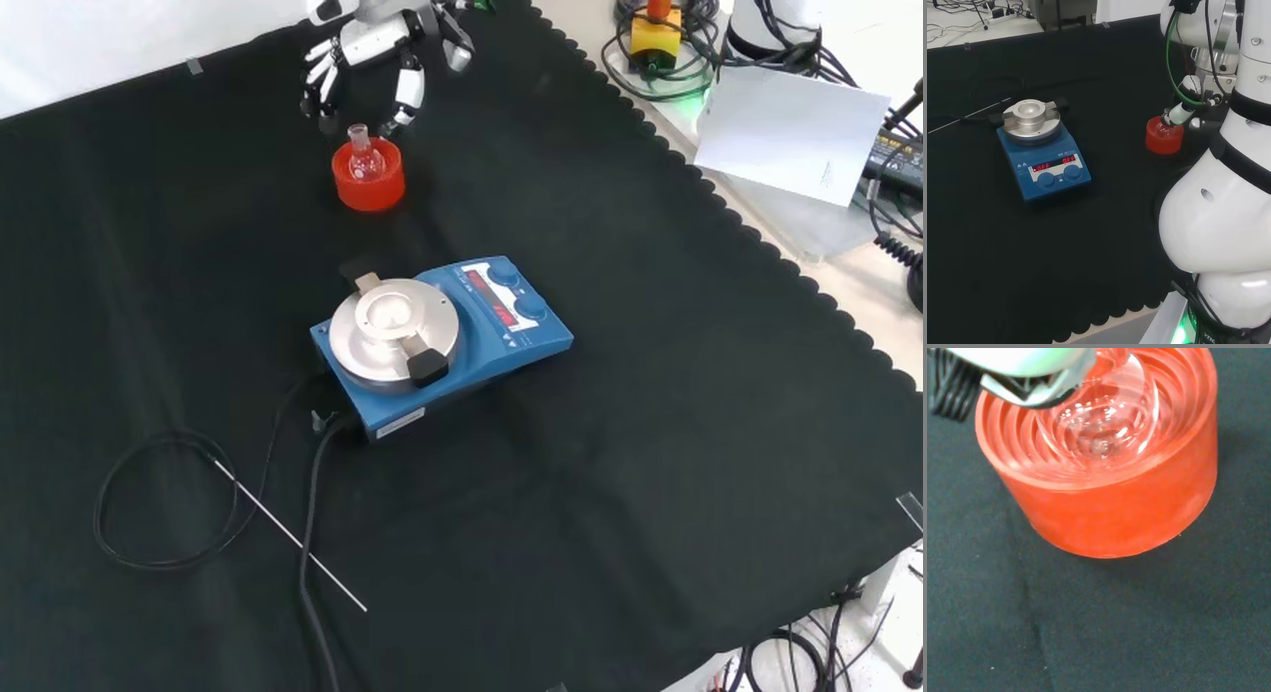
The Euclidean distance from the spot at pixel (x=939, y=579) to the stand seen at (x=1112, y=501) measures 0.093m.
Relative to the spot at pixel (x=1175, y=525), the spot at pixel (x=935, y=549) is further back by 0.030m.
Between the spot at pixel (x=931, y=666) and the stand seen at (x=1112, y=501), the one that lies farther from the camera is the spot at pixel (x=931, y=666).
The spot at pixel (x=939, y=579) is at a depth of 0.196m.
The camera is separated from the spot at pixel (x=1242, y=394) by 0.219m.
